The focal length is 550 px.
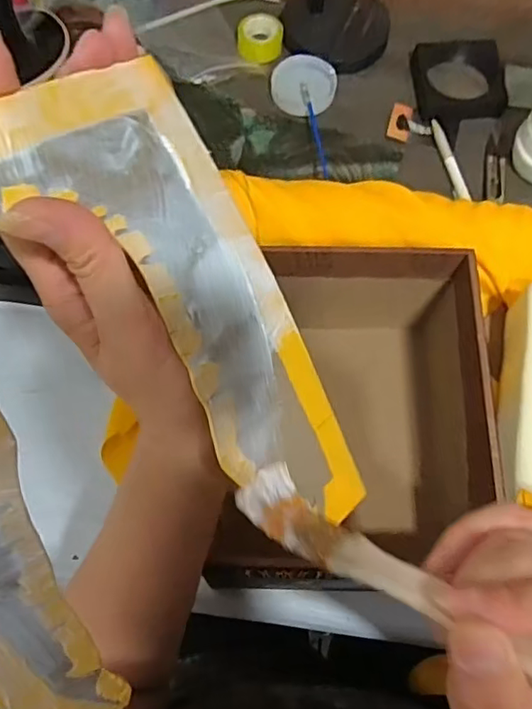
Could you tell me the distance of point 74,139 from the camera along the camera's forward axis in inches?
8.08

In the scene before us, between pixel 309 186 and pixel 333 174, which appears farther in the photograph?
pixel 333 174

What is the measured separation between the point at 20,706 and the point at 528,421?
16.78 inches

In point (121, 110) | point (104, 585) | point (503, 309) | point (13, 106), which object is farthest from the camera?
point (503, 309)

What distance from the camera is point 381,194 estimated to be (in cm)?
56.7

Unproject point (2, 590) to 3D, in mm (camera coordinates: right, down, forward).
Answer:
(-92, 82, 173)

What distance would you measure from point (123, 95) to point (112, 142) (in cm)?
2.0

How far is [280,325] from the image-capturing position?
245mm

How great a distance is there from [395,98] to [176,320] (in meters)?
0.586

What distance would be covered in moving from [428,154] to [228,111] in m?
0.224

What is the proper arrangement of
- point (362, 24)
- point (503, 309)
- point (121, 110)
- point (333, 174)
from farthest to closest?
point (362, 24) → point (333, 174) → point (503, 309) → point (121, 110)

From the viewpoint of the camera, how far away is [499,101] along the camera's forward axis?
2.294 feet

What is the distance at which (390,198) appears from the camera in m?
0.564

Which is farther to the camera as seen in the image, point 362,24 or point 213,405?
point 362,24

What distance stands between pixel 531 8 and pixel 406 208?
0.374 metres

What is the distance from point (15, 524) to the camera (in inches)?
6.92

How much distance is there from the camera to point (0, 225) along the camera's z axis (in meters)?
0.180

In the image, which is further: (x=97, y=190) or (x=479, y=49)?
(x=479, y=49)

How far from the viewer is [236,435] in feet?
0.719

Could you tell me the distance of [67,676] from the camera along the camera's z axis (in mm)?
184

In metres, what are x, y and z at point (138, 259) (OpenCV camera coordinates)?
(-0.047, -0.031, 0.207)

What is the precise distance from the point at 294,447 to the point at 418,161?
502 millimetres

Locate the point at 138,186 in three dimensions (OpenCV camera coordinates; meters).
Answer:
(-0.047, -0.058, 0.216)
